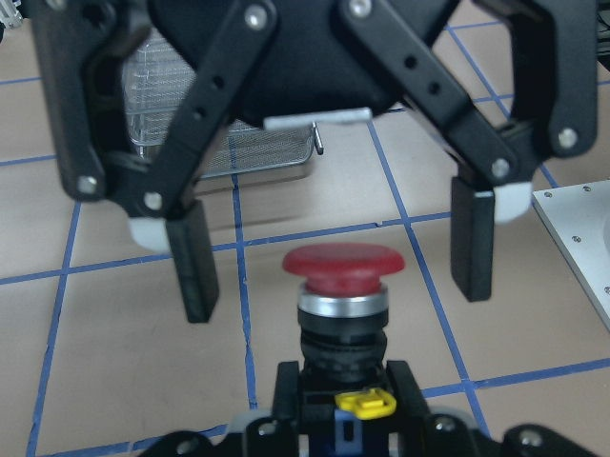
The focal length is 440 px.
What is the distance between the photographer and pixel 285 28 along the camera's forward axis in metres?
0.113

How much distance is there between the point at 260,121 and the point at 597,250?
61.7cm

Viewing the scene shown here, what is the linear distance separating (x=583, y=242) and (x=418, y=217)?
0.726ft

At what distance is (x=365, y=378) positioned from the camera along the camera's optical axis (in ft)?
0.439

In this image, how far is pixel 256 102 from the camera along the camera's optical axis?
12.1cm

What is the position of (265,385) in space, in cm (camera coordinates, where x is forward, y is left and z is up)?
(50.1, 5.0, -17.9)

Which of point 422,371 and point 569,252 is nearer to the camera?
point 422,371

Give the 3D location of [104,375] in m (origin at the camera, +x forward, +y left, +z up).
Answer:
(0.511, 0.238, -0.172)

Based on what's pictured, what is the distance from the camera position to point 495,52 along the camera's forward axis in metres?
0.879

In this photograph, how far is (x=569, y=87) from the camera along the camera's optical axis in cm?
11.6

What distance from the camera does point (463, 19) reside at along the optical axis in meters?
0.956

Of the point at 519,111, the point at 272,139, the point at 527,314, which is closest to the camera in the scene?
the point at 519,111

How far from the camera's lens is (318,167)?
27.68 inches

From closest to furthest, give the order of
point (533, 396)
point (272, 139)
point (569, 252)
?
1. point (533, 396)
2. point (569, 252)
3. point (272, 139)

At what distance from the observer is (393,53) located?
0.110 meters

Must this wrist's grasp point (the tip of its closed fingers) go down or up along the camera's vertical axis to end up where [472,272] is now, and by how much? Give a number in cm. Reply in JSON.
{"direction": "up", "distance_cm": 4.4}

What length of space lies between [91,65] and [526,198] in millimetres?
128

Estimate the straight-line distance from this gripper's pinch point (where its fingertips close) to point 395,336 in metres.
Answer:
0.390

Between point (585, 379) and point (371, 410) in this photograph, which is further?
point (585, 379)

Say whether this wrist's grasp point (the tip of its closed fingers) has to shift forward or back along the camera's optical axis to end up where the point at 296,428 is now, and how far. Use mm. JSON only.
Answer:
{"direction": "back", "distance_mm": 43}

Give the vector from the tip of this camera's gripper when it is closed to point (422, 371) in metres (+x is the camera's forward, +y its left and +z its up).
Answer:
(0.346, -0.118, -0.107)

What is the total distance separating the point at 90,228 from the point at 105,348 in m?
0.194

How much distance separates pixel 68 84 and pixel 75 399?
488 mm

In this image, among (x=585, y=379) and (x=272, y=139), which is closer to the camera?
(x=585, y=379)

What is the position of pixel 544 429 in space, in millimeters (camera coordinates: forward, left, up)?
(107, -57, -49)

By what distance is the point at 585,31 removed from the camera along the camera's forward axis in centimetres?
11.1

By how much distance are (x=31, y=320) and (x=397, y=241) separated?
488 mm
